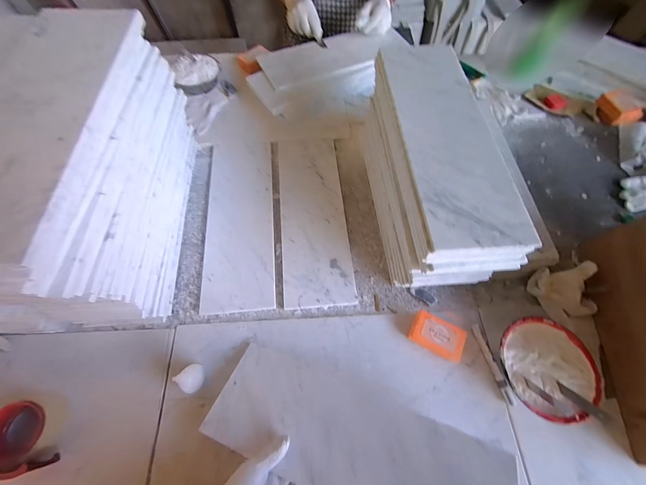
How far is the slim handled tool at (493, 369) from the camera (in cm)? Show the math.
Opposite edges: (473, 324), (513, 404)
Real size parallel to the image plane ≈ 17.0 cm
Size in pixels = √((513 - 473)² + (404 - 324)²) = 89 px
Focal length ≈ 280 px
Distance from the camera = focal length · real size / size in pixels = 280 · 17.0 / 89 = 53.5 cm
